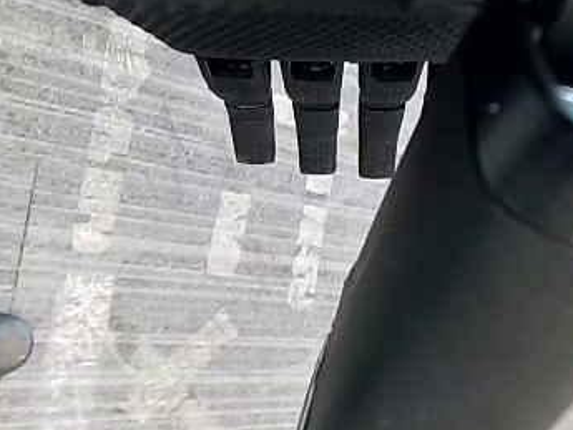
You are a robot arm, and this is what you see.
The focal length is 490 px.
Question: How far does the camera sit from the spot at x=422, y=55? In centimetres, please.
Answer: 7.8 cm

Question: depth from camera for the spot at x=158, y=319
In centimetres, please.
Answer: 63.4 cm

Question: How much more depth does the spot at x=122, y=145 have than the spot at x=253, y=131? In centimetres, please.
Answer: 45.1 cm

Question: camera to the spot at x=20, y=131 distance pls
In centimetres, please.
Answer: 56.5 cm

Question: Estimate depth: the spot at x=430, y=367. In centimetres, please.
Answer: 6.2 cm

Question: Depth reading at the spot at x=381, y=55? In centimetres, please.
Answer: 7.9 cm

